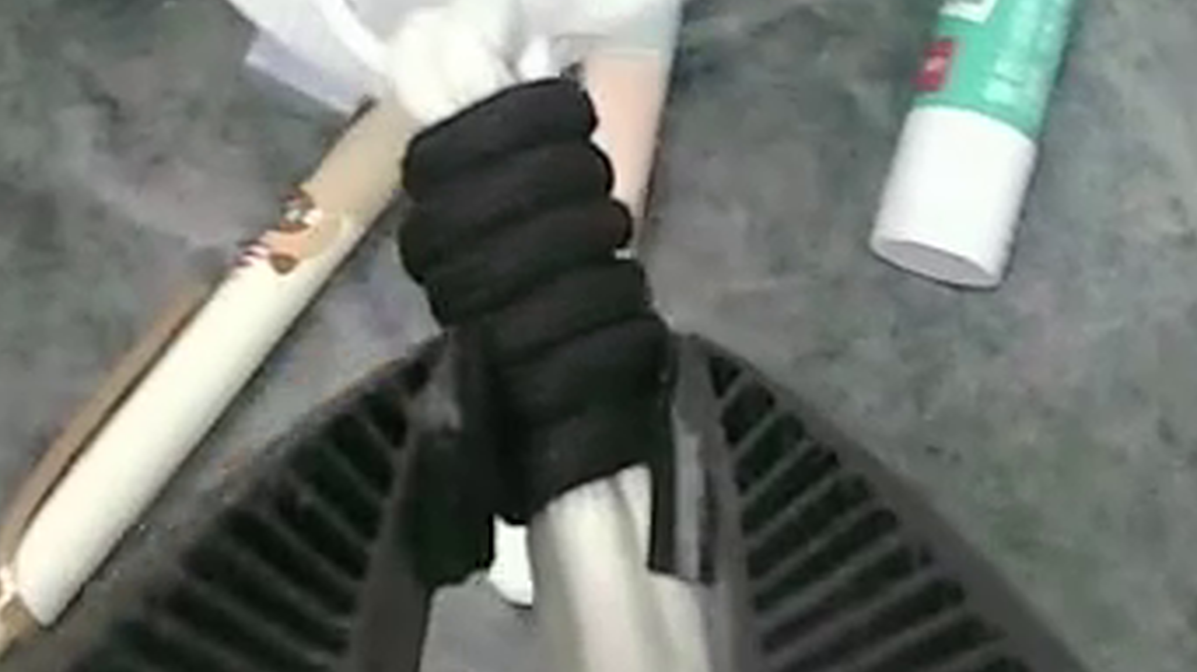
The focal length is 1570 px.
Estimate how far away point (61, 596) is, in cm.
20.4
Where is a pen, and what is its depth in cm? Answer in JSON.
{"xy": [173, 428], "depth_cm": 21.2}
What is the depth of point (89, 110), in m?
0.224
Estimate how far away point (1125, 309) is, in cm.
25.2
